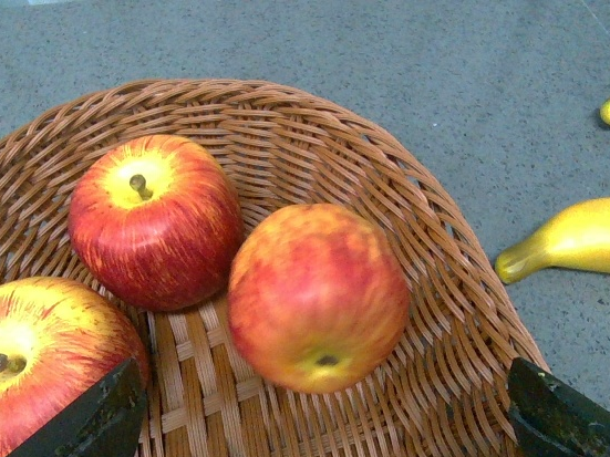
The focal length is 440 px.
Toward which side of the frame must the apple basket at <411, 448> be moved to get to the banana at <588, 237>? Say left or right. right
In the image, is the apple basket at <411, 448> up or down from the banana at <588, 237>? down
